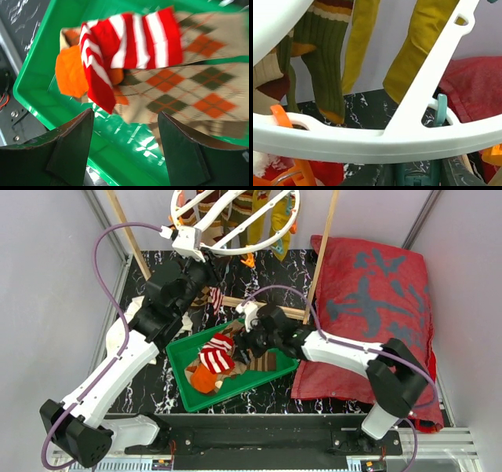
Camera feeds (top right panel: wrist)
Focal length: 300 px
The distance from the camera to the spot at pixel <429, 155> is 11.1 centimetres.
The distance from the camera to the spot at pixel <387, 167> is 11.0 centimetres.
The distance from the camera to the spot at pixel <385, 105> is 70.8 centimetres.
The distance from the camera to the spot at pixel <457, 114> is 66.8 centimetres.
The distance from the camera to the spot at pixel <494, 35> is 75.9 centimetres.
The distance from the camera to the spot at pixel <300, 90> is 66.0 centimetres.
